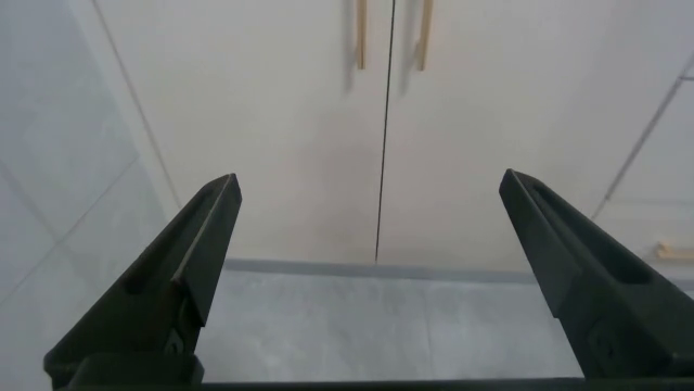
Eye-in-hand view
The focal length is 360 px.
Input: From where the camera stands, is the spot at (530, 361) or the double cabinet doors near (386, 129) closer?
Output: the double cabinet doors near (386, 129)
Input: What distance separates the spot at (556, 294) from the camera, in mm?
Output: 94 mm
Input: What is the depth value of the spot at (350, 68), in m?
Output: 0.472 m
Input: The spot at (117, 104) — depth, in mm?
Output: 521 mm
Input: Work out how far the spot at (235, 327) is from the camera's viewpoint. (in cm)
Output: 79.2 cm
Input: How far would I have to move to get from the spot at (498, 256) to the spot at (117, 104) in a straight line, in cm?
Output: 73.9 cm
